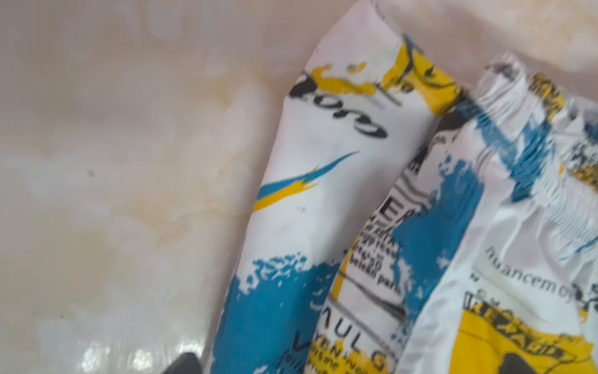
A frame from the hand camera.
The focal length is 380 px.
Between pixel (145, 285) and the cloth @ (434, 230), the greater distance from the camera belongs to pixel (145, 285).
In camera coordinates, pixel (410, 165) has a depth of 15 cm.
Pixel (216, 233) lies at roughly 18 cm from the camera.
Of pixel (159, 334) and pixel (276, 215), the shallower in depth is pixel (276, 215).
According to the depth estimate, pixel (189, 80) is 17 cm from the camera.
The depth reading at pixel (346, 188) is 16 cm.
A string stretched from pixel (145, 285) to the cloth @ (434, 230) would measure 12 cm.
